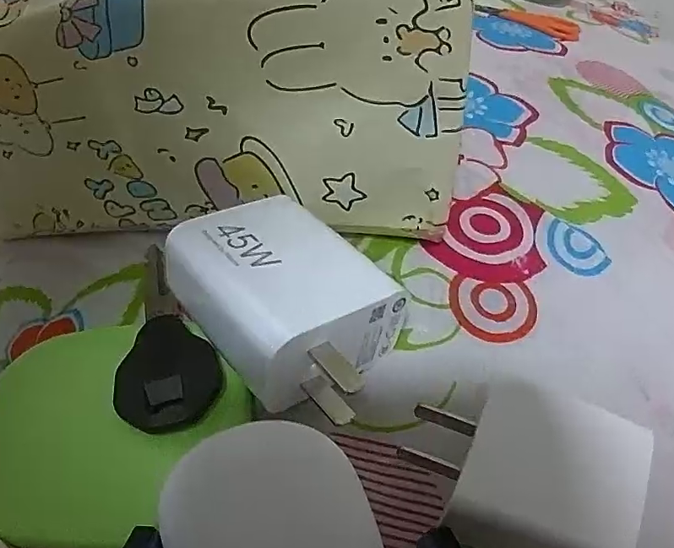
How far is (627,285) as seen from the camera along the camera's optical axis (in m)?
0.170

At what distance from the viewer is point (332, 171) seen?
161 mm

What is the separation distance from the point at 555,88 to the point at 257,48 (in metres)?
0.212

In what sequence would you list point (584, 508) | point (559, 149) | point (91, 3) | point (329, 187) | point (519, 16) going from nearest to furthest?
point (584, 508)
point (91, 3)
point (329, 187)
point (559, 149)
point (519, 16)

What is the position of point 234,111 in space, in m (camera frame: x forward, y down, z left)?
(0.147, -0.049, 0.029)

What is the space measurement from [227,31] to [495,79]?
0.197 metres

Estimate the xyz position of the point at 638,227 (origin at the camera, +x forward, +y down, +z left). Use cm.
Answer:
(19.2, -2.7, -12.5)

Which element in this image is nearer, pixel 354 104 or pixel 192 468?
pixel 192 468

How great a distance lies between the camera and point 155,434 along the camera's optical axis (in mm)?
126

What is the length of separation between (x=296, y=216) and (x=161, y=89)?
0.056 meters

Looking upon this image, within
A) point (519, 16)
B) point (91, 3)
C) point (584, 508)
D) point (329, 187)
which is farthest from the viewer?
point (519, 16)

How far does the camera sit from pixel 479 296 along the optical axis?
0.547 ft

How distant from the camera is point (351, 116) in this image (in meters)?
0.146

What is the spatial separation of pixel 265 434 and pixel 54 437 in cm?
6.8

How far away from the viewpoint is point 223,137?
15.5 cm

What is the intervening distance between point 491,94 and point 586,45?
0.489 ft

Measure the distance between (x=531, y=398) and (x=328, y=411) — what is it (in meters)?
0.052

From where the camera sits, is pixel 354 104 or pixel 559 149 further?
pixel 559 149

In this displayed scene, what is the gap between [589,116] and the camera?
0.830 ft

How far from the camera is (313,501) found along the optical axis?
0.332ft

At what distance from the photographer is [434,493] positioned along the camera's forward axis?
4.84 inches

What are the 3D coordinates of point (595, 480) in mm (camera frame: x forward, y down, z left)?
(99, 42, -59)
